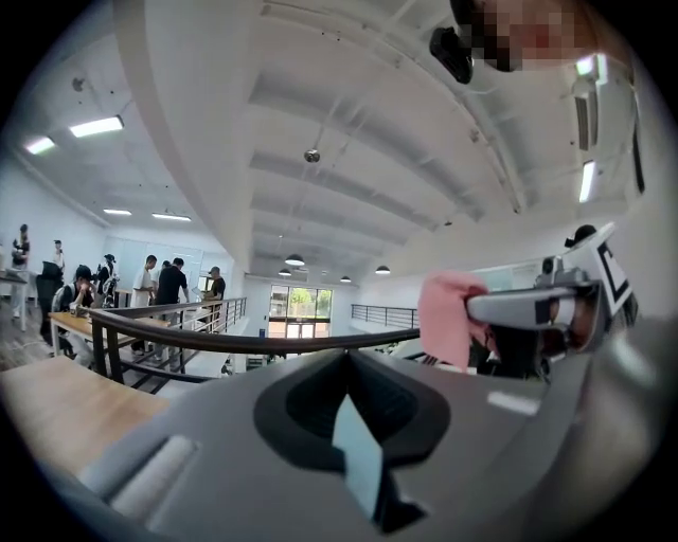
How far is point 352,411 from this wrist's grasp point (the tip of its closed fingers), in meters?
0.754

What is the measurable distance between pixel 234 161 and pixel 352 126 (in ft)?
6.582

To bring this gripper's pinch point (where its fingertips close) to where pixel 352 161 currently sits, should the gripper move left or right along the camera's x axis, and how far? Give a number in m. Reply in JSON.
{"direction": "right", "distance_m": 0.161}

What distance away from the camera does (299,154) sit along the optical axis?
2.778 meters

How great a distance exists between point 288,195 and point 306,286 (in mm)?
4618

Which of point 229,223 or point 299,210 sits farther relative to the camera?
point 299,210

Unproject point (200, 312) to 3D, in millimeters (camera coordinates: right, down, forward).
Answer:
(-2727, 798, 2398)

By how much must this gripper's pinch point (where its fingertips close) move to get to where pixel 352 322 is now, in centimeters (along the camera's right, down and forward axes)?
(40.6, 255.9, 778.6)

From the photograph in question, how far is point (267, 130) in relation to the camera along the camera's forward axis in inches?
84.09

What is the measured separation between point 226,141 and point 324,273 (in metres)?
6.539

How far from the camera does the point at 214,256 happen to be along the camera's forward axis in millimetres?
4549

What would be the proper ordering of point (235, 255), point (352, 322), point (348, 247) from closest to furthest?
point (235, 255)
point (348, 247)
point (352, 322)

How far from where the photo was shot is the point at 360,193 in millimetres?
3986

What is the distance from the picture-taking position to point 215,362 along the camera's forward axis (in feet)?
7.173

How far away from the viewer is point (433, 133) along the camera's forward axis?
1.987 meters

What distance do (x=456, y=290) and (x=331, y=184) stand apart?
13.570 feet

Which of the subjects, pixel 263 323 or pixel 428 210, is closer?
pixel 428 210

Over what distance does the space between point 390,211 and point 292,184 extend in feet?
9.216

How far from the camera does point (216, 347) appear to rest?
2.031 feet

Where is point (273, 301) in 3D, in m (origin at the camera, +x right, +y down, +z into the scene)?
(-3.385, 1.459, 7.285)

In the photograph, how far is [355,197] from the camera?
155.33 inches

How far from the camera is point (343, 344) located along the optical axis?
934 millimetres

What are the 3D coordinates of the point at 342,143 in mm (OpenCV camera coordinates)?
(-26, -2357, 2492)

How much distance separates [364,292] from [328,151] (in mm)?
6639

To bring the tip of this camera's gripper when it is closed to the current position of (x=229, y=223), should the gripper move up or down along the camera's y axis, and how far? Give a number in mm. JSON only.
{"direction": "up", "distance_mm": 1037}

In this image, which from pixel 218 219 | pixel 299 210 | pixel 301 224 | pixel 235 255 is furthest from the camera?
pixel 301 224

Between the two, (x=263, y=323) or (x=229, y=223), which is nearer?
(x=229, y=223)
